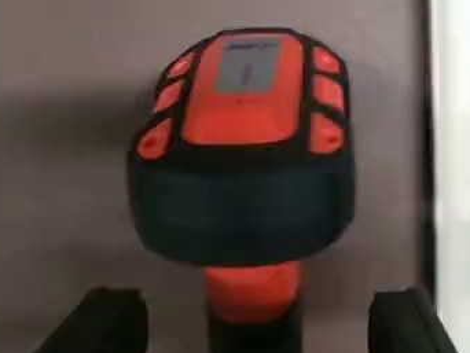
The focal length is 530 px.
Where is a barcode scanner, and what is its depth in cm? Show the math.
Pixel: (241, 176)
Opposite edges: (144, 243), (330, 243)
Size in pixels = 330 - 144 = 186 px
Physical size ≈ 5.1 cm
Depth = focal length × physical size / size in pixels = 530 × 5.1 / 186 = 14.5 cm
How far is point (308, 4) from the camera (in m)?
0.223
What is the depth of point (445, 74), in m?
0.225
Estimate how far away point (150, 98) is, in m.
0.229
